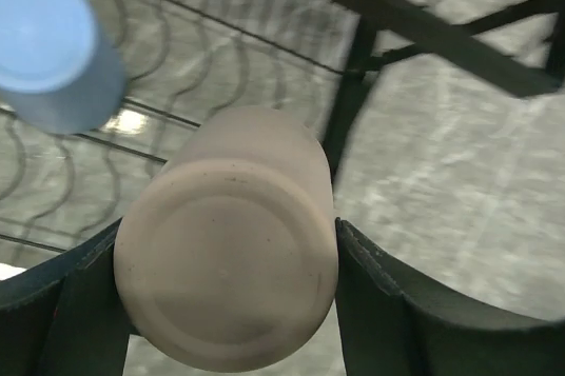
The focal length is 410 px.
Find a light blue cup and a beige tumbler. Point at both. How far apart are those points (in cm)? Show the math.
Light blue cup: at (30, 35), depth ≈ 18.8 cm
Beige tumbler: at (227, 253), depth ≈ 10.7 cm
Gap in the image plane ≈ 12.9 cm
Depth gap = 18.8 − 10.7 = 8.1 cm
Total distance = √(gap in the image plane² + depth gap²) = √(12.9² + 8.1²) = 15.2 cm
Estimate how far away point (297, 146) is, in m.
0.14
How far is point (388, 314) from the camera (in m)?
0.08
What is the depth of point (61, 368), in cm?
8.2
